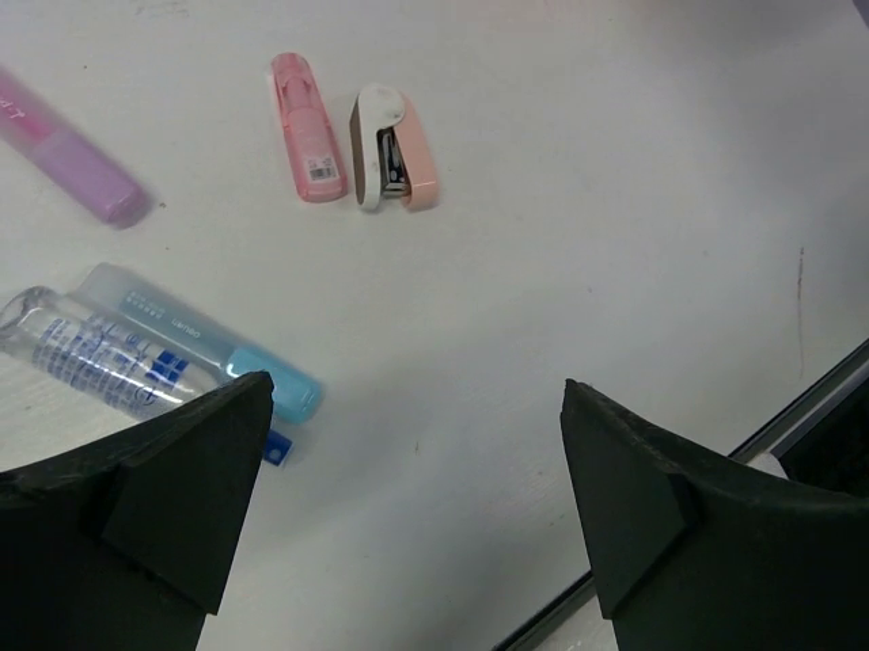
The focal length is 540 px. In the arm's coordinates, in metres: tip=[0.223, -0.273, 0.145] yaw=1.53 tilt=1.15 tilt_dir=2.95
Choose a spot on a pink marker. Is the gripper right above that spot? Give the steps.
Pink marker: pixel (74, 163)
Where the gripper would land: (339, 422)
Error right in the picture ≈ -0.131 m
Error up in the picture ≈ 0.111 m
Picture right, in the arm's axes = (cos(yaw), sin(yaw)) = (cos(1.53), sin(1.53)) = (0.041, 0.999)
Picture up, in the arm's axes = (-sin(yaw), cos(yaw)) = (-0.999, 0.041)
Move = error right * picture right + error up * picture up = -0.131 * (0.041, 0.999) + 0.111 * (-0.999, 0.041) = (-0.116, -0.126) m
New position = tip + move = (0.223, -0.273) + (-0.116, -0.126) = (0.107, -0.399) m
Length of the move = sqrt((-0.116)^2 + (-0.126)^2) = 0.171 m
Lined up (within 0.02 m)? 0.171 >= 0.02, so no
